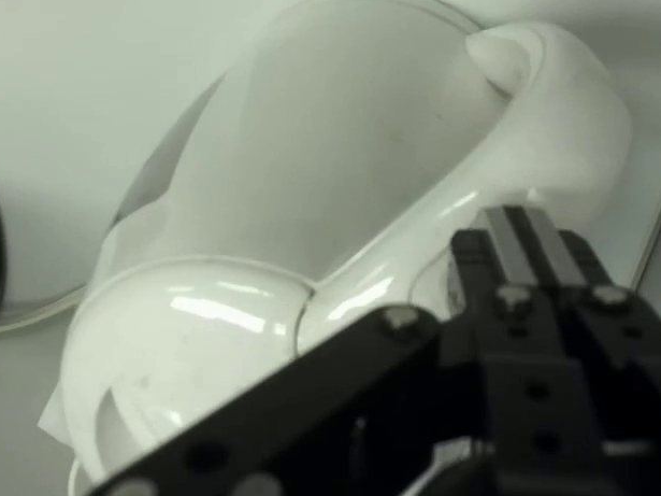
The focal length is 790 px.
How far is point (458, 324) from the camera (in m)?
0.131
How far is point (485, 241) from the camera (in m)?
0.161
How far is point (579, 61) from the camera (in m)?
0.207
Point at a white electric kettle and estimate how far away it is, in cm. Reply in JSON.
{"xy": [392, 116], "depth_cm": 24.5}
